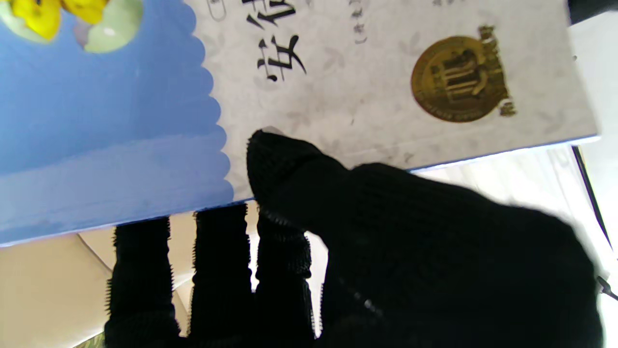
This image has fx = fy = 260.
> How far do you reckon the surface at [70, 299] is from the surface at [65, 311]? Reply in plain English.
The 3D distance between the surface at [70, 299] and the surface at [65, 311] comes to 18 mm.
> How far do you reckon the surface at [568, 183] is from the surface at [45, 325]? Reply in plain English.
The 3D distance between the surface at [568, 183] and the surface at [45, 325] comes to 1370 mm.
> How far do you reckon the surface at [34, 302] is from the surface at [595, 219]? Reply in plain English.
The 3D distance between the surface at [34, 302] and the surface at [595, 219] comes to 1537 mm.
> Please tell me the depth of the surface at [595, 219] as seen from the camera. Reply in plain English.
Relative to the camera, the surface at [595, 219] sits at a depth of 922 mm.
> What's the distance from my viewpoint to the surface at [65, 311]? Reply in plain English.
The estimated depth of the surface at [65, 311] from the camera is 367 mm.
